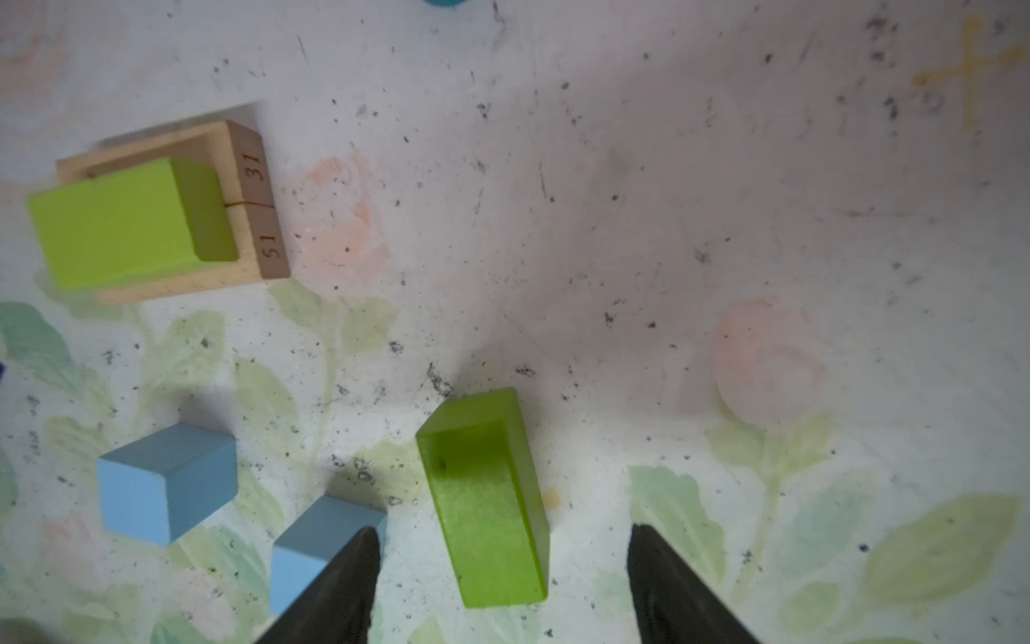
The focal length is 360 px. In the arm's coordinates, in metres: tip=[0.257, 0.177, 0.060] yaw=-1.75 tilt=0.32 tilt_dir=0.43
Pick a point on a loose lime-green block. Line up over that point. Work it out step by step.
Loose lime-green block: at (484, 502)
Spot straight below the gripper: (511, 503)
Offset right in the image ≈ -0.008 m
Offset up in the image ≈ 0.000 m
Image right, in the arm's axes = (cos(yaw), sin(yaw)) = (cos(-1.75), sin(-1.75)) = (-0.178, -0.984)
Image up, in the arm's axes = (-sin(yaw), cos(yaw)) = (0.984, -0.178)
Move = offset right * image right + offset up * image up = -0.008 * (-0.178, -0.984) + 0.000 * (0.984, -0.178) = (0.001, 0.008) m
New position = tip + move = (0.257, 0.177) + (0.001, 0.008) = (0.258, 0.185) m
Length of the move = sqrt(0.001^2 + 0.008^2) = 0.008 m
Already lined up (within 0.02 m)? 0.008 < 0.02, so yes
